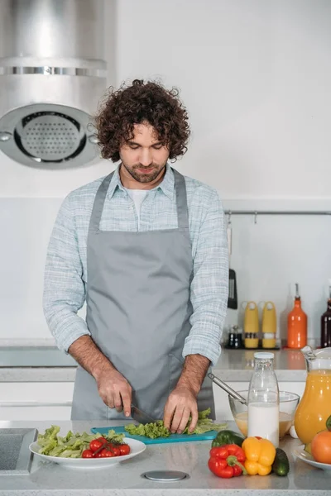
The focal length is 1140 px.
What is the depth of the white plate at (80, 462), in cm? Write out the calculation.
Edges: (31, 452), (146, 447)
Physical span ≈ 24.1 cm
Span in pixels = √((146 - 31)² + (452 - 447)²) = 115 px
Distance = focal length · physical span / span in pixels = 1140 · 24.1 / 115 = 238.9 cm
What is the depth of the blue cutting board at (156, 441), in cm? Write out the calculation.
Edges: (92, 432), (214, 438)
Physical span ≈ 28.2 cm
Span in pixels = √((214 - 92)² + (438 - 432)²) = 122 px
Distance = focal length · physical span / span in pixels = 1140 · 28.2 / 122 = 263.5 cm
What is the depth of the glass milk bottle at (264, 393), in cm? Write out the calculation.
Edges: (263, 352), (263, 438)
Physical span ≈ 19.2 cm
Span in pixels = 438 - 352 = 86 px
Distance = focal length · physical span / span in pixels = 1140 · 19.2 / 86 = 254.5 cm
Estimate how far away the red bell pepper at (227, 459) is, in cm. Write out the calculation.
Edges: (208, 460), (245, 460)
Physical span ≈ 7.6 cm
Span in pixels = 245 - 208 = 37 px
Distance = focal length · physical span / span in pixels = 1140 · 7.6 / 37 = 234.2 cm
